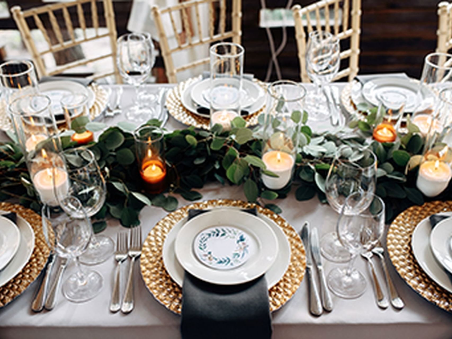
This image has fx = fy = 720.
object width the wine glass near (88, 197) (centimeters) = 9
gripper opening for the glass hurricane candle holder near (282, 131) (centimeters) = 8
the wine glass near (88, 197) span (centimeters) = 23
